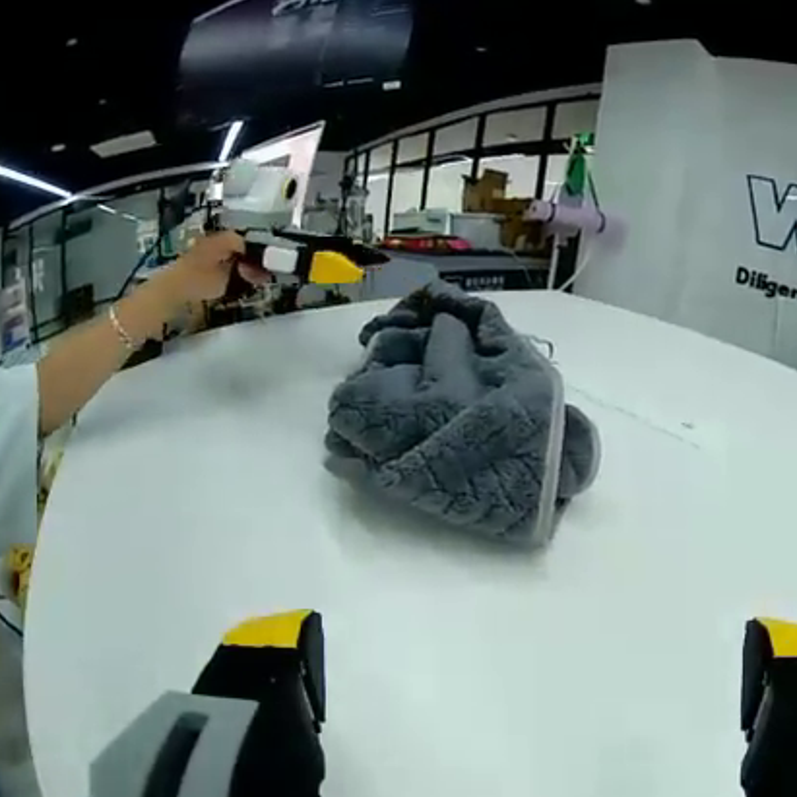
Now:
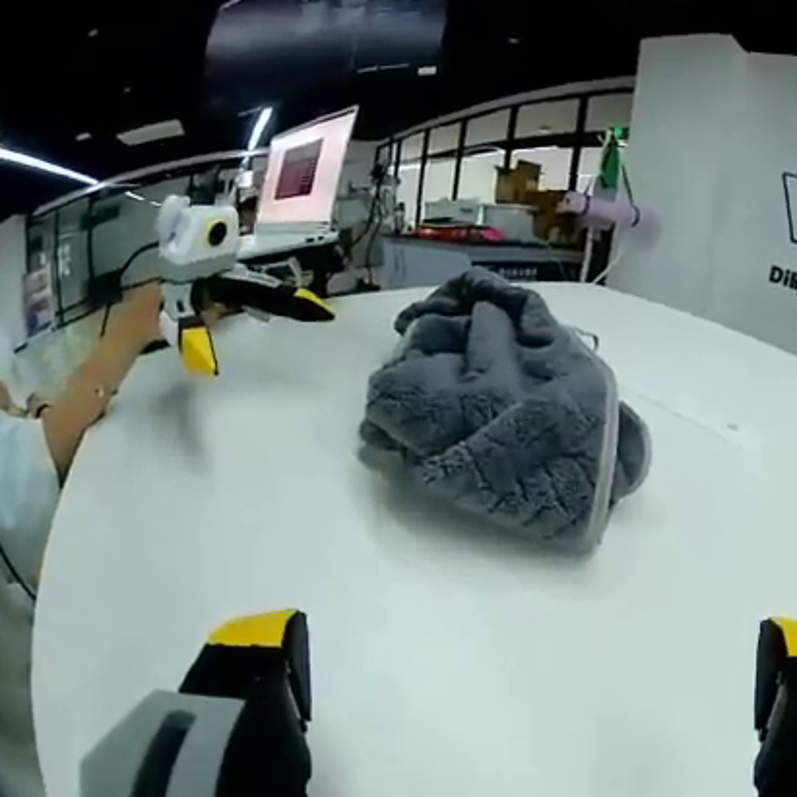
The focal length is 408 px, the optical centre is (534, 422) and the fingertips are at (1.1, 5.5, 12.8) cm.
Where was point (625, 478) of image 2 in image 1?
[575, 476]
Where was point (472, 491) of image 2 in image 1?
[427, 493]
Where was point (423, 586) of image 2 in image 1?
[385, 583]
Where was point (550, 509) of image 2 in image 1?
[499, 508]
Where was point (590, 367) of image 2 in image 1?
[539, 373]
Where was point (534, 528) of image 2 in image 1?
[485, 526]
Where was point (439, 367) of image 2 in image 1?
[396, 377]
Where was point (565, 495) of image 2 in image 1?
[513, 493]
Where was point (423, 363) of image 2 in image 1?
[382, 374]
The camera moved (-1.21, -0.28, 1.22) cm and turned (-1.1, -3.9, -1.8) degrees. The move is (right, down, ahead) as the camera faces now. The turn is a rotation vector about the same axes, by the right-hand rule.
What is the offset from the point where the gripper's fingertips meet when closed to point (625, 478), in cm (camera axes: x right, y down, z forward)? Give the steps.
In image 1: (575, 476)
Lens distortion: too large to triangulate
Depth ≈ 22.7 cm
Right of the camera ≈ 5.2 cm
Down from the camera ≈ 3.2 cm
Offset = (right, down, depth) − fingertips = (5.2, 3.2, 22.7) − (1.1, 5.5, 12.8) = (4.1, -2.3, 9.9) cm
Is that point where the fingertips would close? no
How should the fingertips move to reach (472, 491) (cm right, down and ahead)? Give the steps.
In image 1: (427, 493)
Lens distortion: too large to triangulate
Depth ≈ 19.6 cm
Right of the camera = (x − centre x) × depth ÷ focal length = (472 − 534) × 19.6 ÷ 408 = -3.0 cm
Down from the camera = (y − centre y) × depth ÷ focal length = (491 − 422) × 19.6 ÷ 408 = 3.3 cm
Offset = (right, down, depth) − fingertips = (-3.0, 3.3, 19.6) − (1.1, 5.5, 12.8) = (-4.1, -2.2, 6.8) cm
Is that point where the fingertips would close? no
